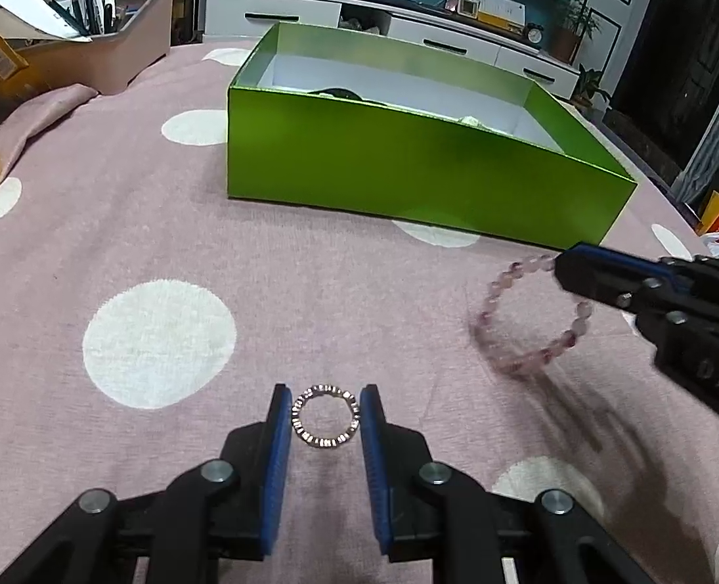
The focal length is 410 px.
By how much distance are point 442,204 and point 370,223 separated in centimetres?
4.7

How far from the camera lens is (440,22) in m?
1.574

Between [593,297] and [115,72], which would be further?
[115,72]

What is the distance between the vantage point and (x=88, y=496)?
6.1 cm

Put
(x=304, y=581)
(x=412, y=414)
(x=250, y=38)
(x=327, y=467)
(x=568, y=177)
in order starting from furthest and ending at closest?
(x=250, y=38) → (x=568, y=177) → (x=412, y=414) → (x=327, y=467) → (x=304, y=581)

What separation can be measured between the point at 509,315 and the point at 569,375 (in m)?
0.049

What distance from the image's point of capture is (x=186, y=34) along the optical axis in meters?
1.470

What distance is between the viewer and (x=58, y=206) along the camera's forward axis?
19.8 cm

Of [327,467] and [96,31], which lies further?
[96,31]

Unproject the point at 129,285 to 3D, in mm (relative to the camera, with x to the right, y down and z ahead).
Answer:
(-112, -3, 175)

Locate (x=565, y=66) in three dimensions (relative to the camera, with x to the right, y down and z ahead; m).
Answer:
(1.215, -1.286, 1.842)

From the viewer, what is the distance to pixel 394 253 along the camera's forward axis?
231mm

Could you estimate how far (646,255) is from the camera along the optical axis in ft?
1.048

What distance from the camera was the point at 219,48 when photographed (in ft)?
1.434

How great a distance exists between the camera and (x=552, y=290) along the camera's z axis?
0.245m

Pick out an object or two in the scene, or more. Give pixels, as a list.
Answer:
- small studded silver ring (326, 417)
- bracelet (534, 330)

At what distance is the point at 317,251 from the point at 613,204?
0.211 m

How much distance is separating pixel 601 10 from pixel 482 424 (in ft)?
9.503
